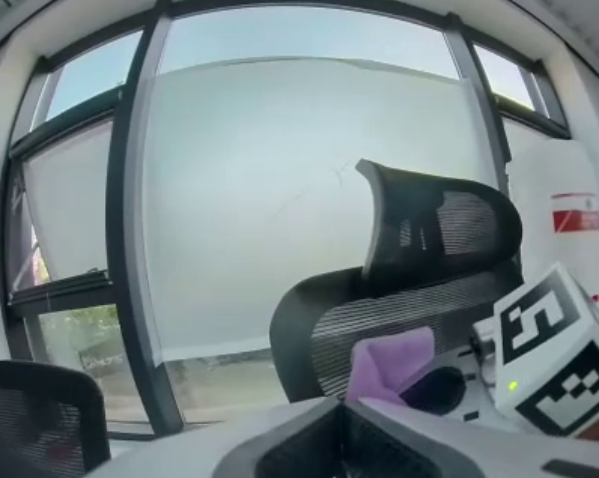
Query: From pixel (228, 245), how far is pixel (437, 182)? (in centimeters)
Result: about 73.8 centimeters
Query: From pixel (330, 143), how far is pixel (169, 247)? (in centimeters)
Result: about 76.0 centimeters
Query: From pixel (506, 199), how far is pixel (244, 284)? (in centimeters)
Result: about 83.1 centimeters
Query: What distance is pixel (228, 245) from the camera at? (in centimeters)
Result: about 87.1 centimeters
Query: i need the depth for pixel (330, 143)
(in centimeters)
Result: about 92.6 centimeters
Query: Pixel (244, 284) is how far from the camera? (in centimeters)
Result: about 85.6 centimeters
